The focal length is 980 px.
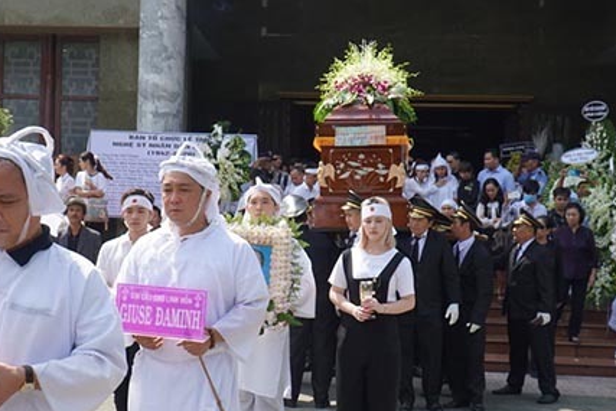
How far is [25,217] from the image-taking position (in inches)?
126

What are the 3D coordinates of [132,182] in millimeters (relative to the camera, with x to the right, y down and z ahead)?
(-2639, -344, 14632)

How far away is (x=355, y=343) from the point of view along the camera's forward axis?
7.01m

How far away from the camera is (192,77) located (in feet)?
76.1

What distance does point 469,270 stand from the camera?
34.1 ft

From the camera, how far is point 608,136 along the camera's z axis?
16.5 metres

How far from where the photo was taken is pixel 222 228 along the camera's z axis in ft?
16.1

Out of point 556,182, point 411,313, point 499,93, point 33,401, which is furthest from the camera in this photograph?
point 499,93

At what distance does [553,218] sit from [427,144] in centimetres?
1414

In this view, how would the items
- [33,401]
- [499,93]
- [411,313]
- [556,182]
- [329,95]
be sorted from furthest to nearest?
[499,93], [556,182], [329,95], [411,313], [33,401]

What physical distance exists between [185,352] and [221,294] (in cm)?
33

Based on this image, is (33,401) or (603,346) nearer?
(33,401)

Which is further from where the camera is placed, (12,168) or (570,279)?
(570,279)

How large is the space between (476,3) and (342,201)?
479 inches

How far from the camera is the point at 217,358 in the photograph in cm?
481

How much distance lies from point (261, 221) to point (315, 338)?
2378 mm

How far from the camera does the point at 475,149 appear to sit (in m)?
25.8

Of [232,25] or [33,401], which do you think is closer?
[33,401]

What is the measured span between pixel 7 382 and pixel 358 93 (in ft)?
30.6

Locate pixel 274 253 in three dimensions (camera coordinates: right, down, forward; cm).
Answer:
(-25, 36, 732)

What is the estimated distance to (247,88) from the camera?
23.0 meters

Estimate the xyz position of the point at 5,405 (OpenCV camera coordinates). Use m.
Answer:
(-0.96, 0.64, 3.06)

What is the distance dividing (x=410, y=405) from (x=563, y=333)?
4128 mm
